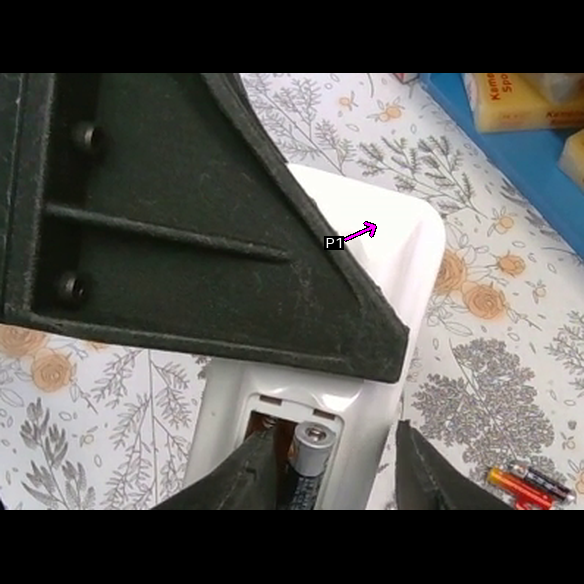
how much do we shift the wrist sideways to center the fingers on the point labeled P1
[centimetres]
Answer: 0.9 to the right
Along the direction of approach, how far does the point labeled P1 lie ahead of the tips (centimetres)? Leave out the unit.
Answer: 3.0
